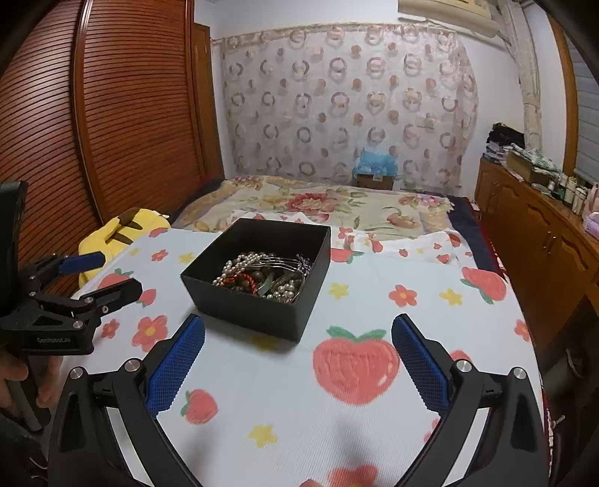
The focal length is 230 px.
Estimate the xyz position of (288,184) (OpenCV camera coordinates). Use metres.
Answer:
(-0.059, -0.421, 1.384)

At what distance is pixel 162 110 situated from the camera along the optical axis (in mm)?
841

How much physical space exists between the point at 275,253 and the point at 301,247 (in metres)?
0.039

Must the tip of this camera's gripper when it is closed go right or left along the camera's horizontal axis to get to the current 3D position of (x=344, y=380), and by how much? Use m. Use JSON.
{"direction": "right", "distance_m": 0.039}

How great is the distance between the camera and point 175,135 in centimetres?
98.2

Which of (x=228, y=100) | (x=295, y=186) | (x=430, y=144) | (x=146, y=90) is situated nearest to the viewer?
(x=146, y=90)

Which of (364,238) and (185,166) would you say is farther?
(185,166)

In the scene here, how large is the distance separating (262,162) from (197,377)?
222.7cm

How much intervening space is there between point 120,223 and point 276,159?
5.738 feet

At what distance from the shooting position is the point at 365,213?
106.0 centimetres

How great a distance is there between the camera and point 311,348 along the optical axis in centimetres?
20.4

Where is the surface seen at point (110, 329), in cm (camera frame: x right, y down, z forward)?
(-25.1, 10.2, 21.9)

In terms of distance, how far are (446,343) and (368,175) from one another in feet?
5.797

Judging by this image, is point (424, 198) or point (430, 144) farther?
point (430, 144)

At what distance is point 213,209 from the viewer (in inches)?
41.23

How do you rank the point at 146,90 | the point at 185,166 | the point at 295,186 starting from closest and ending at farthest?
the point at 146,90
the point at 185,166
the point at 295,186

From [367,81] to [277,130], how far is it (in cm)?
93.2

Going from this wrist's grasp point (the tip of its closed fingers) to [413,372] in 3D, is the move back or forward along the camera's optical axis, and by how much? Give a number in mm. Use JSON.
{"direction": "back", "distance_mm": 51}

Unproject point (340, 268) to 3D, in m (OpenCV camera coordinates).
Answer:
(0.055, 0.021, 0.296)

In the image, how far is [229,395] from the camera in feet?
0.546

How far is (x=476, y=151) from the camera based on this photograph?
1432 millimetres

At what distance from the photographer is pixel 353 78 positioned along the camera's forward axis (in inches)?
58.06

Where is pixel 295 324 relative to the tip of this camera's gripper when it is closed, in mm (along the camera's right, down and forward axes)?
(-4, 26, 64)

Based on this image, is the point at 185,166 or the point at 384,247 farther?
the point at 185,166

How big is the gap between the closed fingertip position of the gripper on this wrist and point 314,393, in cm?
9.0

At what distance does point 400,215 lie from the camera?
1.023 meters

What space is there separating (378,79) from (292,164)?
3.750 feet
